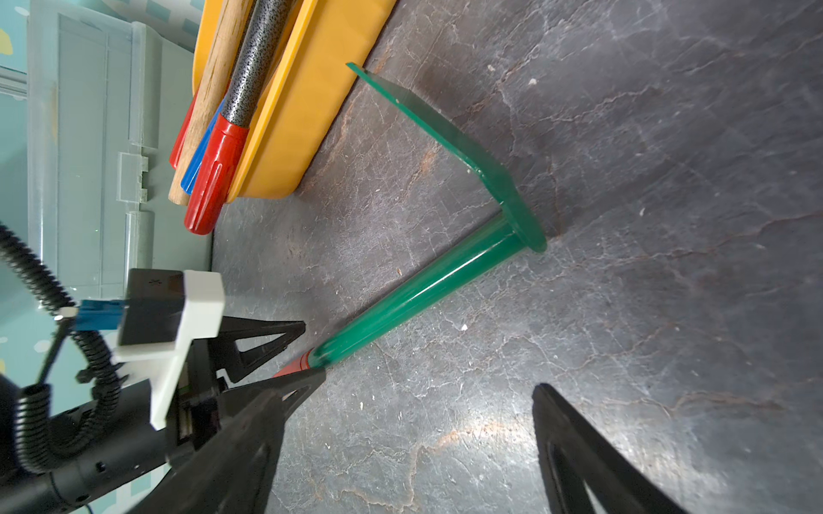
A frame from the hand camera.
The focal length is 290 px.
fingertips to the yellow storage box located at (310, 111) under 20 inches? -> yes
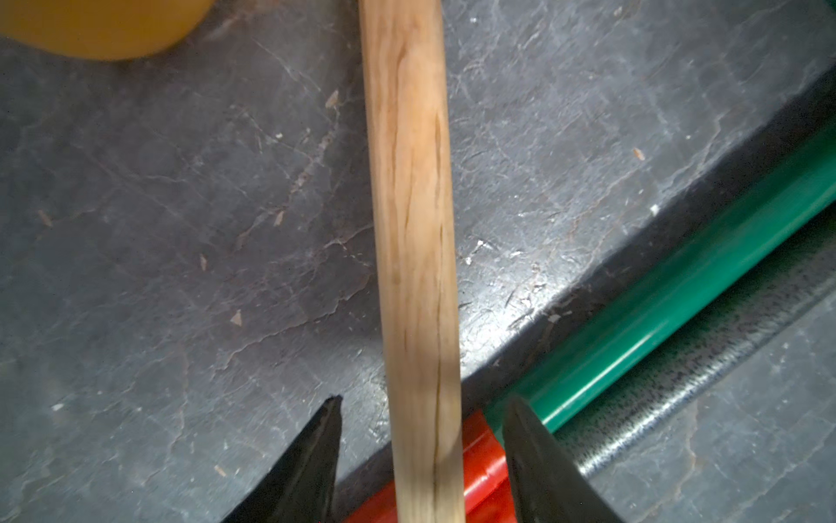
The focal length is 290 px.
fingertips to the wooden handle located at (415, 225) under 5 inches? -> yes
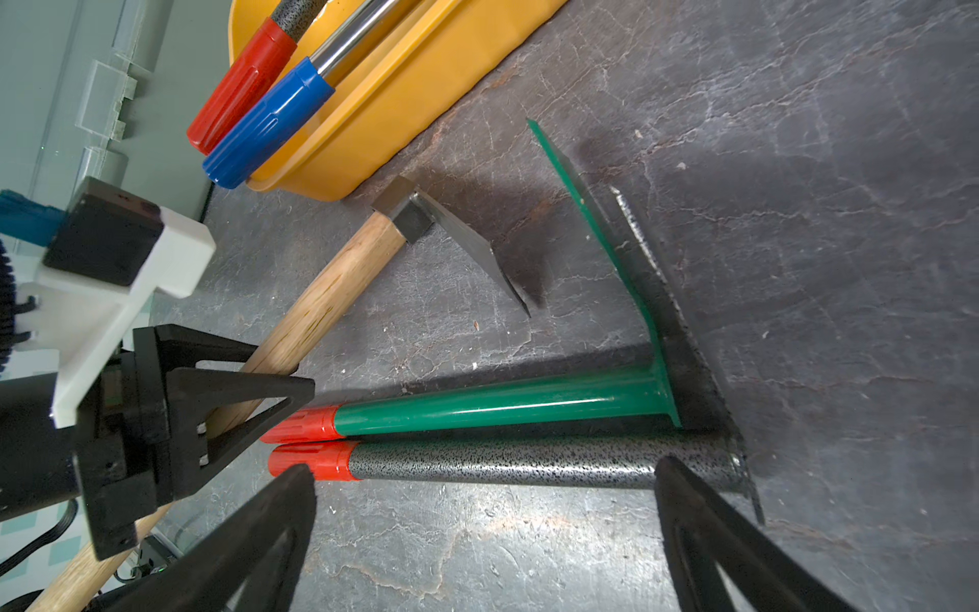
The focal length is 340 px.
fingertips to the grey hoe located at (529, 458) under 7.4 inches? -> yes
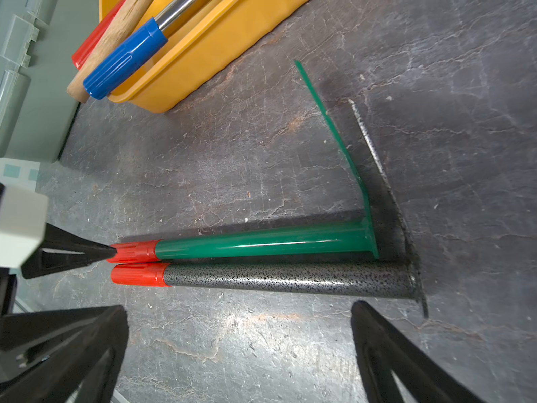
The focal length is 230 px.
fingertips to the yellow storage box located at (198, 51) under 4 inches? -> no
